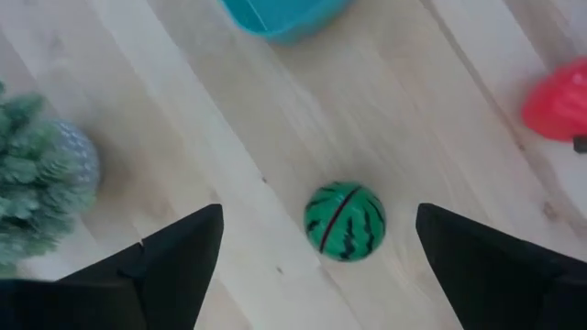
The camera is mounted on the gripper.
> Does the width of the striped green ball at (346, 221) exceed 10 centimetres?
no
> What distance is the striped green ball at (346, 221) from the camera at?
It's 19.8 centimetres away.
